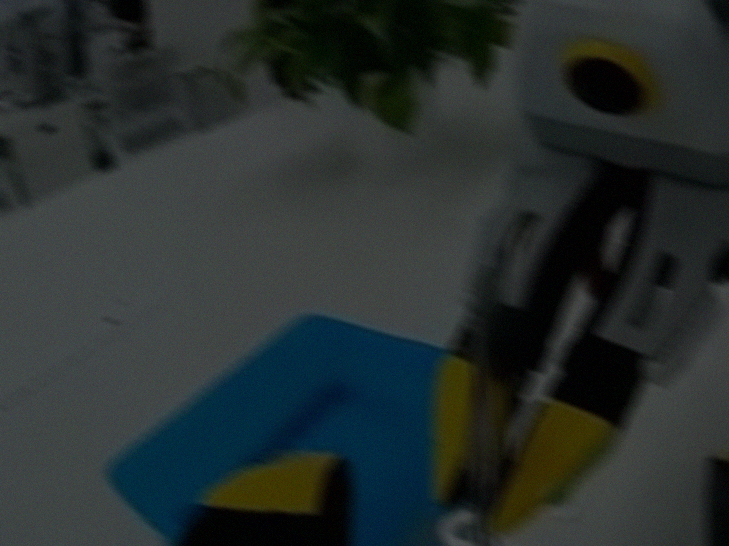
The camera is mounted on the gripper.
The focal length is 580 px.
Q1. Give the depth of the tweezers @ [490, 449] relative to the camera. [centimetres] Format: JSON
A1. {"answer_cm": 15.8}

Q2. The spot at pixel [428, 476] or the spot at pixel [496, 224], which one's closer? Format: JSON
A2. {"answer": "spot at pixel [496, 224]"}

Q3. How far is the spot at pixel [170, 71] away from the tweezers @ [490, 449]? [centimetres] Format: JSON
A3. {"answer_cm": 303.4}

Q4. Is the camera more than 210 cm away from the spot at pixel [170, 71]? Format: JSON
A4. {"answer": true}

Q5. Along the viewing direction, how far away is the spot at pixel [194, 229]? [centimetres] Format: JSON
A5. {"answer_cm": 67.8}

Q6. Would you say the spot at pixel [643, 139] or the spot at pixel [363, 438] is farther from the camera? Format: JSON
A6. {"answer": "spot at pixel [363, 438]"}

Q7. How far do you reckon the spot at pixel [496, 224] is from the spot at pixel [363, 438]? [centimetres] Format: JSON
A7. {"answer_cm": 18.1}

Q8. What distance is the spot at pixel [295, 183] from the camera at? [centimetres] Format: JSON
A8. {"answer_cm": 77.1}

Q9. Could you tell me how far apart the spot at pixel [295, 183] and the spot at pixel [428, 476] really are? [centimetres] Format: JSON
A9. {"answer_cm": 55.6}

